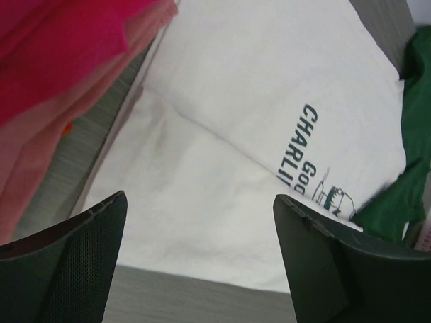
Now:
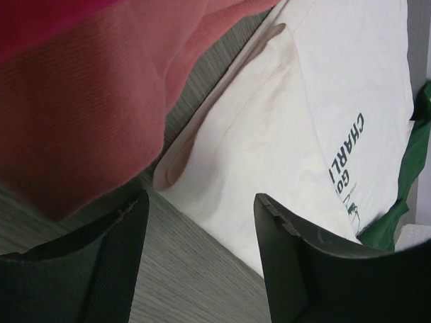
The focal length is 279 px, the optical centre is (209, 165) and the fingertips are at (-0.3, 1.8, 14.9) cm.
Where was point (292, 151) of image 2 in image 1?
[213, 174]
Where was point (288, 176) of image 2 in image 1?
[217, 195]
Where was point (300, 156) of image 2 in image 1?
[227, 173]
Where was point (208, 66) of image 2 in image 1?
[84, 145]
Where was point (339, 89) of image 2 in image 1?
[262, 97]
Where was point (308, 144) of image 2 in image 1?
[230, 160]
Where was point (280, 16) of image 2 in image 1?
[146, 76]
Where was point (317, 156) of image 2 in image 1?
[248, 167]
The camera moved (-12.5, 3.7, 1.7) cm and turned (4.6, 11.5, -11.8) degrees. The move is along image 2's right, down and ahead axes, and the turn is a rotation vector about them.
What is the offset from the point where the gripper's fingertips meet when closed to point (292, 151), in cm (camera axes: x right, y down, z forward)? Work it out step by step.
Same point in image 1: (213, 174)
Lens distortion: small
Corrected for the turn = (213, 174) rotated by (-4.6, -11.5, 11.8) degrees = (152, 192)
Disparity in x = 152 - 292 = -140 px
Pixels from centre = 152 - 209 = -57 px
Depth = (focal length · move right - pixels from centre · move ahead) / disparity = (279 · (-12.5) - (-57) · 1.7) / (-140) = (-3487.5 - (-96.9)) / (-140) = -3390.6 / (-140) = 24.2 cm
Right of the camera = (x - centre x) · depth / focal length = (292 - 209) · 24.2 / 279 = 7.2 cm
Down from the camera = (y - centre y) · depth / focal length = (151 - 165) · 24.2 / 279 = -1.2 cm
From the fingertips = (right, down, depth) - fingertips = (7.2, -1.2, 24.2) - (-0.3, 1.8, 14.9) = (7.5, -3.0, 9.3) cm
Is that point where the fingertips would close? no
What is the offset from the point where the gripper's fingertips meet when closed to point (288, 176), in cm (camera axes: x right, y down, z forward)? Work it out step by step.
Same point in image 1: (217, 195)
Lens distortion: small
Corrected for the turn = (217, 195) rotated by (-4.6, -11.5, 11.8) degrees = (152, 214)
Disparity in x = 152 - 288 = -136 px
Pixels from centre = 152 - 209 = -57 px
Depth = (focal length · move right - pixels from centre · move ahead) / disparity = (279 · (-12.5) - (-57) · 1.7) / (-136) = (-3487.5 - (-96.9)) / (-136) = -3390.6 / (-136) = 24.9 cm
Right of the camera = (x - centre x) · depth / focal length = (288 - 209) · 24.9 / 279 = 7.1 cm
Down from the camera = (y - centre y) · depth / focal length = (176 - 165) · 24.9 / 279 = 1.0 cm
From the fingertips = (right, down, depth) - fingertips = (7.1, 1.0, 24.9) - (-0.3, 1.8, 14.9) = (7.4, -0.8, 10.0) cm
Is that point where the fingertips would close? no
